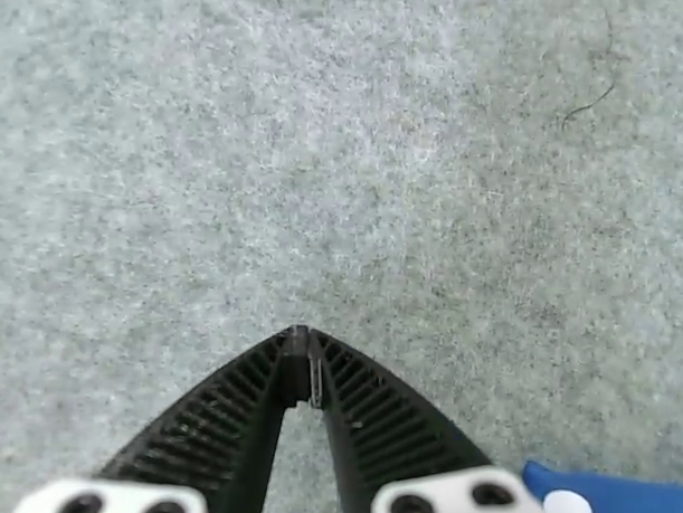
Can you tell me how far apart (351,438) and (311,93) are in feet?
0.35

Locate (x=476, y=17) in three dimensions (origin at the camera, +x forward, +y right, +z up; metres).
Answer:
(0.166, 0.044, 0.078)

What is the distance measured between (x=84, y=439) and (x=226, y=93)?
105 mm

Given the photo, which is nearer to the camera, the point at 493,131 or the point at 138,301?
the point at 138,301

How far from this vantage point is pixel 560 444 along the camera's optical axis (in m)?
0.15

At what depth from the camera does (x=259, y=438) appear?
9.5 centimetres

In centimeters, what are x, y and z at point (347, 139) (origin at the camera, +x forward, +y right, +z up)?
(15.5, 0.2, 3.6)

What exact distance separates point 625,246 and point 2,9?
0.20 metres

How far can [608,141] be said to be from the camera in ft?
0.55

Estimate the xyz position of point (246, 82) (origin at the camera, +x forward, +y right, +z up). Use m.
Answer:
(0.154, -0.029, 0.053)

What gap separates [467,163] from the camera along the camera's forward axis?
0.16 m

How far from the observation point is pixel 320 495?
0.458 ft

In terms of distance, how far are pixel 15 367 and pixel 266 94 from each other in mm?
104

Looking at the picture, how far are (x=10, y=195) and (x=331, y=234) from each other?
0.298 ft

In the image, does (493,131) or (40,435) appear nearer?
(40,435)

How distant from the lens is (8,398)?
133 mm

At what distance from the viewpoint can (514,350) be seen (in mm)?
152

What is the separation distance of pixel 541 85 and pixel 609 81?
0.94 inches

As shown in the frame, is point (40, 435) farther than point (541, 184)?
No

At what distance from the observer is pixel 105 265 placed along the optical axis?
5.54 inches

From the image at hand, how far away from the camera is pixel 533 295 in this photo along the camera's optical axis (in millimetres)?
155
